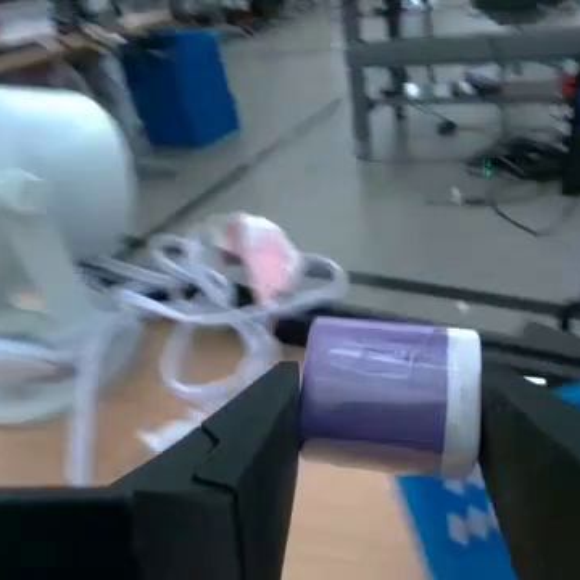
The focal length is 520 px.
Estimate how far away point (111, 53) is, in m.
2.916
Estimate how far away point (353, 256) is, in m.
1.931
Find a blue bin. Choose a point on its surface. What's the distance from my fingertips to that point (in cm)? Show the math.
Where the fingertips would meet: pixel (383, 381), depth ≈ 10.9 cm
Blue bin: pixel (171, 62), depth ≈ 282.3 cm
Forward = object depth - fingertip depth = 282.3 - 10.9 = 271.4 cm
Right of the fingertips ≈ -88.8 cm
Down from the fingertips ≈ -127.9 cm
Total distance = √(forward² + right² + down²) = √(271.4² + (-88.8)² + (-127.9)²) = 312.9 cm
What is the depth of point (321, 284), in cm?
29.0
